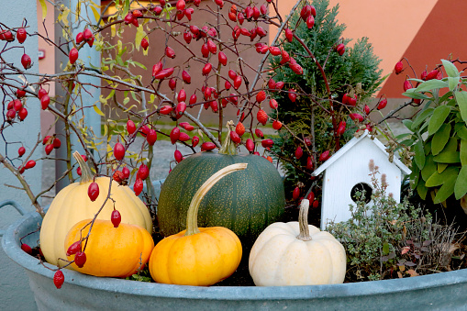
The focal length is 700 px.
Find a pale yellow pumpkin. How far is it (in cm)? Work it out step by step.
Position in the image: (86, 209)
Opposite edges: (40, 230), (133, 192)
Size in the image = √((133 - 40)² + (230 - 192)²) = 100 px
Physical size ≈ 13.8 cm
Distance from the camera = focal length · physical size / size in the image = 700 · 13.8 / 100 = 96.6 cm
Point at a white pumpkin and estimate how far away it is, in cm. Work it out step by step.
Position in the image: (296, 255)
Opposite edges: (250, 255), (345, 255)
Size in the image = 345 - 250 = 95 px
Physical size ≈ 12.1 cm
Distance from the camera = focal length · physical size / size in the image = 700 · 12.1 / 95 = 89.2 cm
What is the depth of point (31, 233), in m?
1.03
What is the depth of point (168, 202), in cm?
102.5
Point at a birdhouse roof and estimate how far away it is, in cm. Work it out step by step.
Position in the image: (351, 146)
Opposite edges: (313, 172), (407, 167)
Size in the image = √((407 - 313)² + (172 - 167)²) = 94 px
Physical size ≈ 13.6 cm
Distance from the camera = focal length · physical size / size in the image = 700 · 13.6 / 94 = 101.3 cm
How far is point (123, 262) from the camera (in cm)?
88.6
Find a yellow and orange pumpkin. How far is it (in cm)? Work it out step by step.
Position in the image: (197, 247)
Opposite edges: (176, 283), (246, 164)
Size in the image = √((246 - 176)² + (283 - 164)²) = 138 px
Physical size ≈ 17.4 cm
Distance from the camera = focal length · physical size / size in the image = 700 · 17.4 / 138 = 88.3 cm
